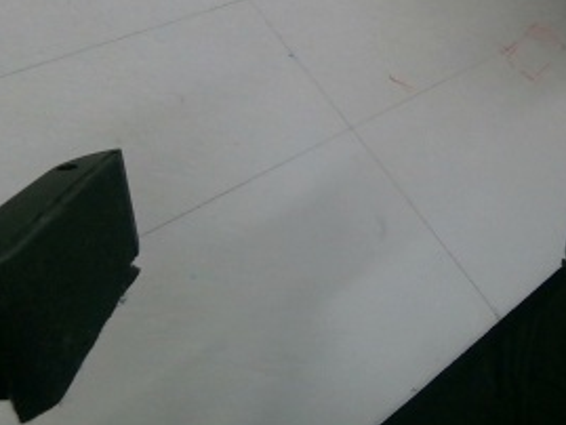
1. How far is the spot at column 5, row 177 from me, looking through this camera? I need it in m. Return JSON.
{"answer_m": 0.184}
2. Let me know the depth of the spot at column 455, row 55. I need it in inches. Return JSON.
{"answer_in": 9.7}
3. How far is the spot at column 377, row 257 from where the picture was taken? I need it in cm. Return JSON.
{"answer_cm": 19.0}
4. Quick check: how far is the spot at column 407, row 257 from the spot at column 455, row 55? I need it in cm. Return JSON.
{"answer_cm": 12.7}
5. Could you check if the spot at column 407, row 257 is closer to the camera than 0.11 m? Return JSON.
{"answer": false}
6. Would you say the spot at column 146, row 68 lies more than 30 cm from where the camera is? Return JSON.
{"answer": false}
